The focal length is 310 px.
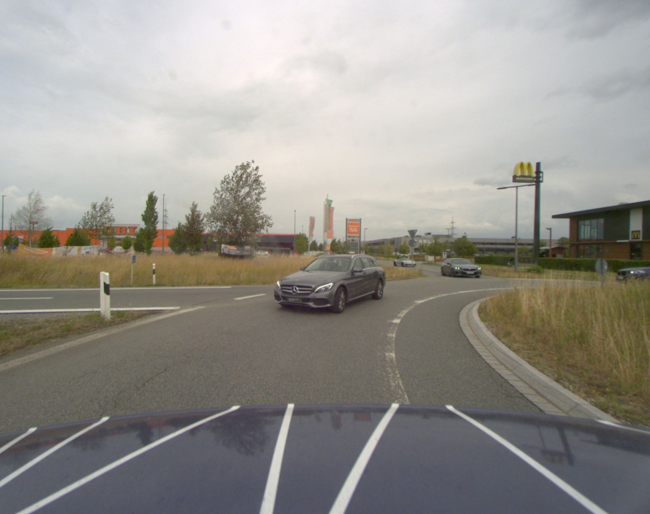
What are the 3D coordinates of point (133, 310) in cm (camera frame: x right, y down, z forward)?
(-538, 149, 810)

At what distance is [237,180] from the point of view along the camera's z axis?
2942 centimetres

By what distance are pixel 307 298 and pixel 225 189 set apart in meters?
26.9

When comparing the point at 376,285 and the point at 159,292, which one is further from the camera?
the point at 159,292

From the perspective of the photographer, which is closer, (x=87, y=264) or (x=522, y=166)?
(x=87, y=264)

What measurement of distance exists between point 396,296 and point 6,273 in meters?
20.7

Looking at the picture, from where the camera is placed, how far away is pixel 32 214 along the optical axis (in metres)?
32.6

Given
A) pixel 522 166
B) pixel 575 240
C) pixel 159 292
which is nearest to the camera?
pixel 159 292

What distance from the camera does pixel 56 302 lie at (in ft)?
29.4

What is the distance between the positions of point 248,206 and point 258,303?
21.8 m

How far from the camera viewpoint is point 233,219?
29.6m

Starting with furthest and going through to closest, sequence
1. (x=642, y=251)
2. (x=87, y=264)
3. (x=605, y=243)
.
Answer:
(x=605, y=243), (x=642, y=251), (x=87, y=264)

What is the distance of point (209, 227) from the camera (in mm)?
30060

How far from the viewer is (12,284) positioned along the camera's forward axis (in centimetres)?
1226

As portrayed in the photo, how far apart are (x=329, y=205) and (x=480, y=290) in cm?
2951

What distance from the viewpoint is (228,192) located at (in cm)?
3072

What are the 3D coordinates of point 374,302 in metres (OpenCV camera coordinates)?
(1.51, 1.45, 10.26)

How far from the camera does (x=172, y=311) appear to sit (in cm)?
817

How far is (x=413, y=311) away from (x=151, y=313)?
23.1ft

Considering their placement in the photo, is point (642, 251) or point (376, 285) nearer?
point (376, 285)

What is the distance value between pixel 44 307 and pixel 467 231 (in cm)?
5075

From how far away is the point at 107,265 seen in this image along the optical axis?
19.6m

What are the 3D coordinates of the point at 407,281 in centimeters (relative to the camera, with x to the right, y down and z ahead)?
(462, 141, 1867)
